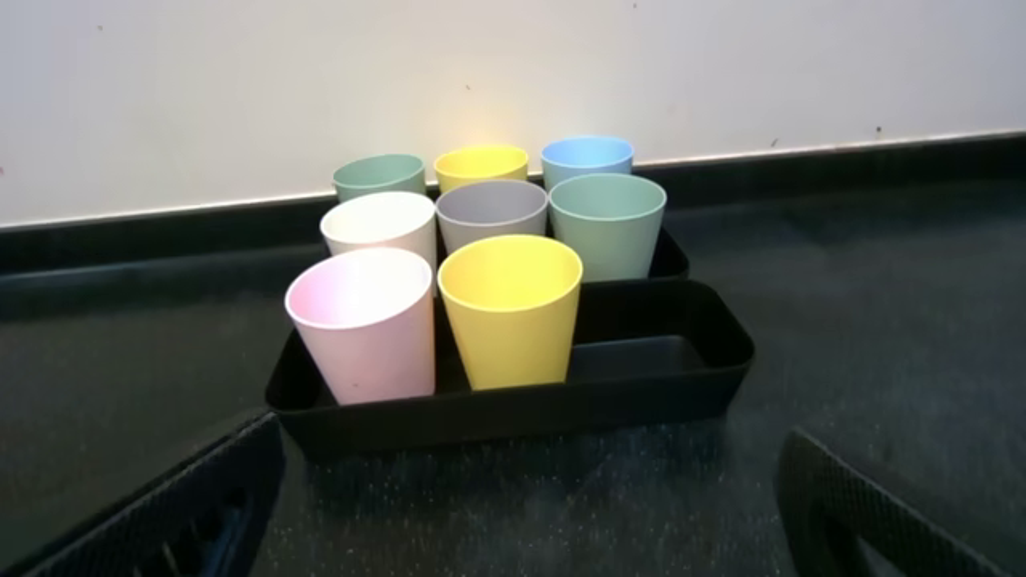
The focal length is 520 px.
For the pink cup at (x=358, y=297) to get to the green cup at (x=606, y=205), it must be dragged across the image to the right.
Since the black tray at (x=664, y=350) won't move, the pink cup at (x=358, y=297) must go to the right in the image to meet it.
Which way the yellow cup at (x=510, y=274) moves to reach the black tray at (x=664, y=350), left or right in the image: right.
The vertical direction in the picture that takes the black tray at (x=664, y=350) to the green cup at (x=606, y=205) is up.
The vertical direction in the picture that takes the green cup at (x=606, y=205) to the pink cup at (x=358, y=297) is down.
